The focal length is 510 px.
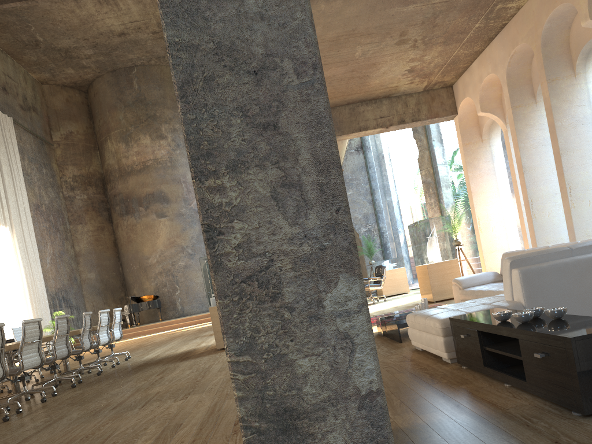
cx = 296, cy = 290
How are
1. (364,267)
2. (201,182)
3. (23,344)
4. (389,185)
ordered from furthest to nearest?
(389,185) > (364,267) > (23,344) > (201,182)

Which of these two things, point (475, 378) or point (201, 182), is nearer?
point (201, 182)

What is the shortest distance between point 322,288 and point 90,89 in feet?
83.5

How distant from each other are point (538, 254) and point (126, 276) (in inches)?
854

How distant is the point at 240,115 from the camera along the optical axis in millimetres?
1507

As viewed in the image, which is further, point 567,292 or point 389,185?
point 389,185

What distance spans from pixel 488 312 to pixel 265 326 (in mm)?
2585

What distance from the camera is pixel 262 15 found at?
4.95 ft

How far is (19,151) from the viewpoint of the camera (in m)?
18.9

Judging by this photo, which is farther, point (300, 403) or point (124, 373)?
point (124, 373)

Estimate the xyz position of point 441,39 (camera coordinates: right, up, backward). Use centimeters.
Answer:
(208, 357, -722)

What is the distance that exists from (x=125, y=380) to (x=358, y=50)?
5.52m

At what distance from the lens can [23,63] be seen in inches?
801

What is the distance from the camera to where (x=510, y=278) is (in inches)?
161

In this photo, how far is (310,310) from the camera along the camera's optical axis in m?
1.52

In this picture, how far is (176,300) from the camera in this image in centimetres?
2241

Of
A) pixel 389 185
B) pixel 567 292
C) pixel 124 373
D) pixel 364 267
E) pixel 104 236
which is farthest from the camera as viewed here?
pixel 389 185

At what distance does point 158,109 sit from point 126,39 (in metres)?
3.14

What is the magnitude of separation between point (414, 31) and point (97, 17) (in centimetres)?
1570

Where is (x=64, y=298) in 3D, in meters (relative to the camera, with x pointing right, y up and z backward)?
(-9.29, -0.29, -20.39)

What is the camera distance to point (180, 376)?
20.0ft

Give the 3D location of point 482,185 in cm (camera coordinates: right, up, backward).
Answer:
(345, 195, -941)

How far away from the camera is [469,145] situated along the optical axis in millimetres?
9393
